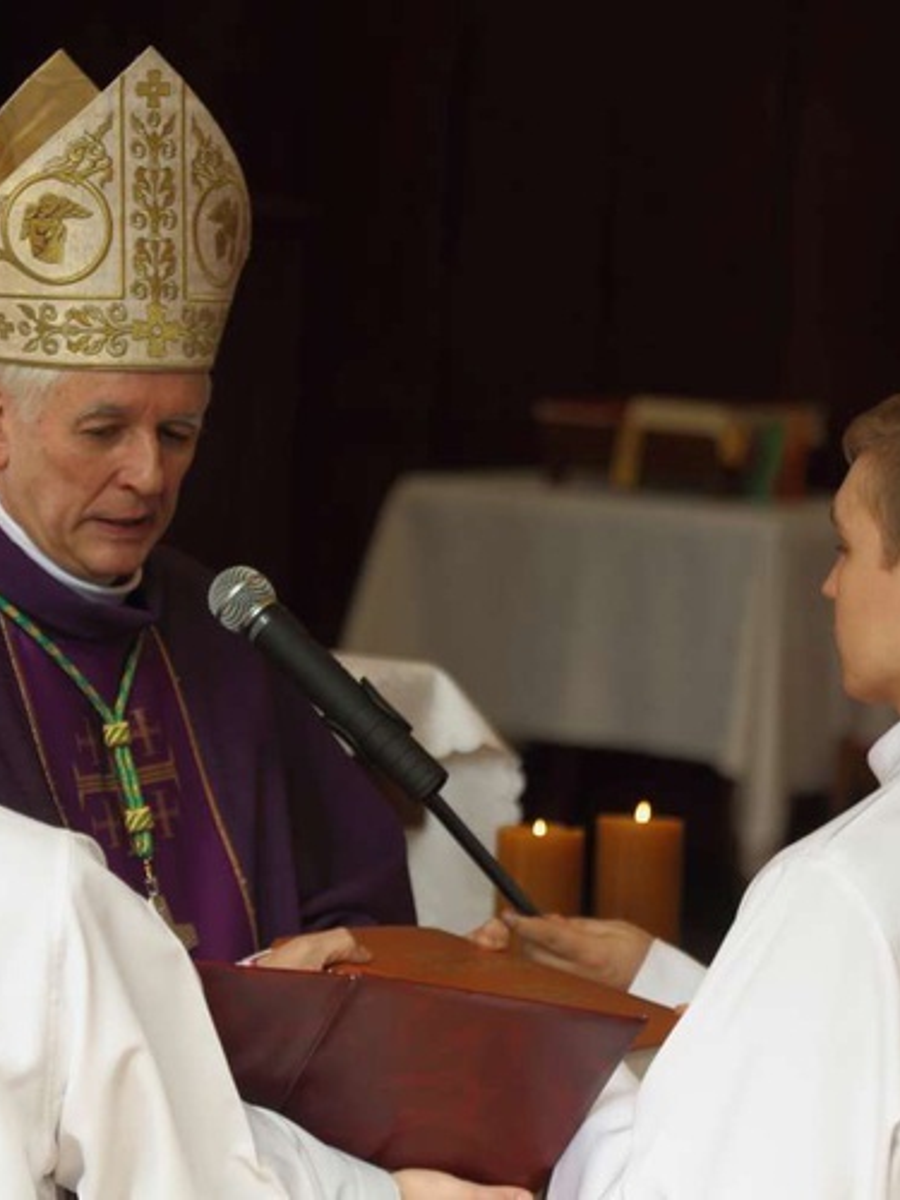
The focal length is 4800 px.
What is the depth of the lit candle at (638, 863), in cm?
547.8
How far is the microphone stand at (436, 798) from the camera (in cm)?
443.2
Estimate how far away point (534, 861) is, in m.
5.481
